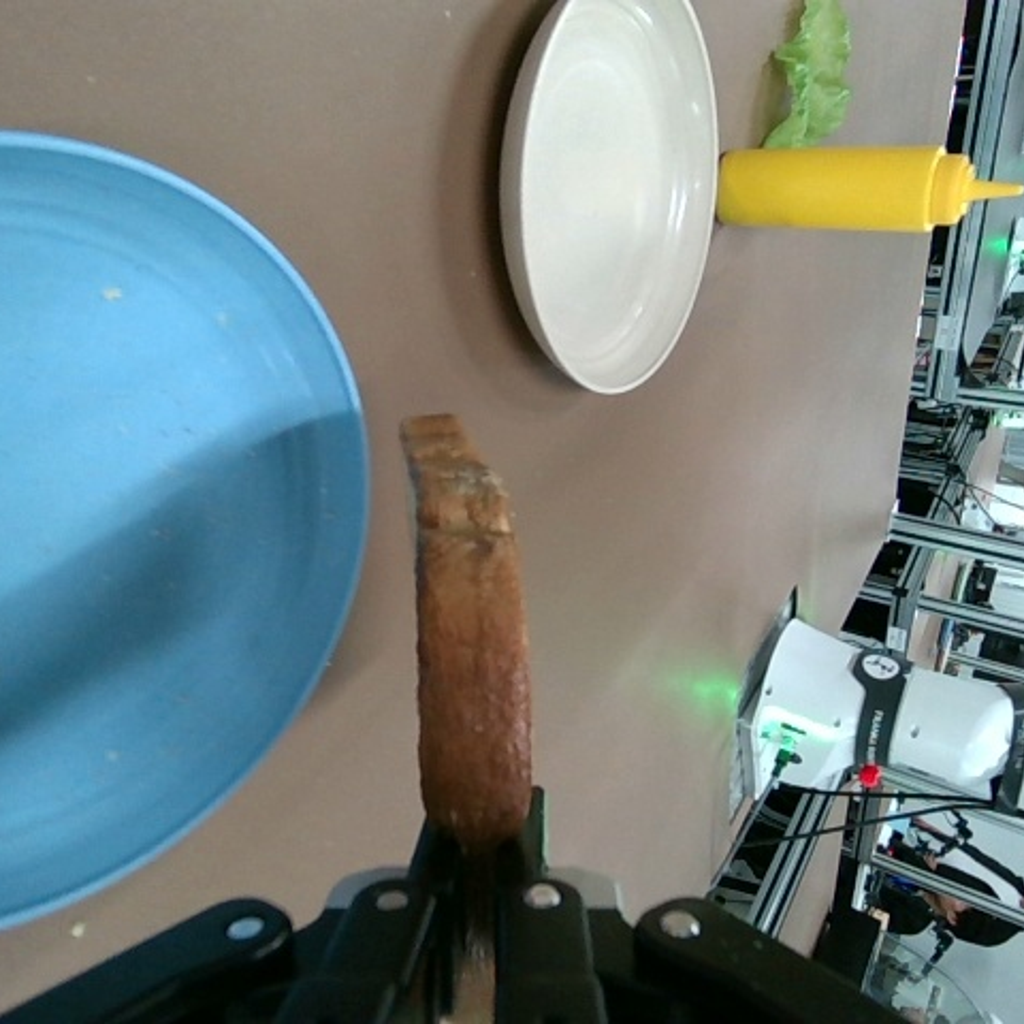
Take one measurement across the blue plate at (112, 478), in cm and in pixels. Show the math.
True span ~ 19.8 cm
Edge pixels: (108, 152), (108, 882)
Span in the image = 882 - 152 = 730 px
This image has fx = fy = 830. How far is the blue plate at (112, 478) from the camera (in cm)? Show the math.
Distance = focal length * true span / span in the image = 830 * 19.8 / 730 = 22.5 cm
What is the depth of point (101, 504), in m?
0.226
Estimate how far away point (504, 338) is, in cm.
38.8
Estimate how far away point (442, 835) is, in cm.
13.8
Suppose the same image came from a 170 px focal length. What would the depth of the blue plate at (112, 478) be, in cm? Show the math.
Distance = focal length * true span / span in the image = 170 * 19.8 / 730 = 4.6 cm
